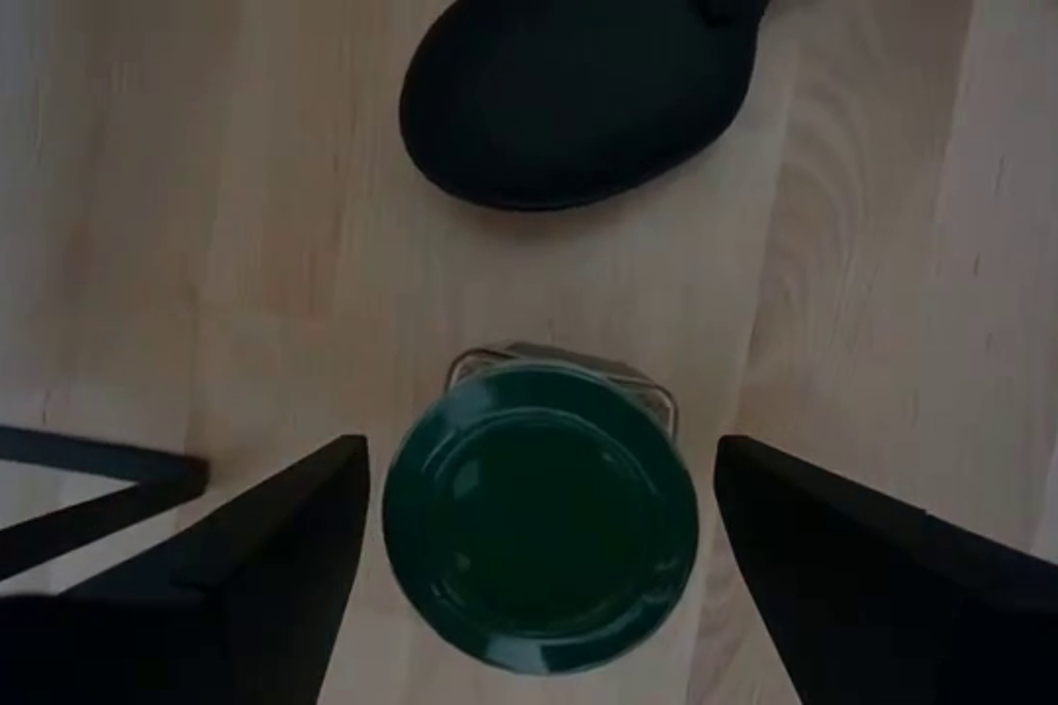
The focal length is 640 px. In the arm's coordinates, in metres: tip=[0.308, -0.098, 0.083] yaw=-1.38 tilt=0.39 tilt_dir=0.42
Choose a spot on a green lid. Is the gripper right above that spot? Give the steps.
Green lid: at (541, 525)
Where the gripper would land: (545, 469)
Gap right in the picture ≈ 0.000 m
Gap up in the picture ≈ -0.004 m
Picture right, in the arm's axes = (cos(yaw), sin(yaw)) = (cos(-1.38), sin(-1.38)) = (0.190, -0.982)
Picture up, in the arm's axes = (-sin(yaw), cos(yaw)) = (0.982, 0.190)
Move = gap right * picture right + gap up * picture up = 0.000 * (0.190, -0.982) + (-0.004) * (0.982, 0.190) = (-0.004, -0.001) m
Target = tip + move = (0.308, -0.098) + (-0.004, -0.001) = (0.304, -0.099) m
Distance to move = sqrt((-0.004)^2 + (-0.001)^2) = 0.004 m
Lined up (within 0.02 m)? 0.004 < 0.02, so yes
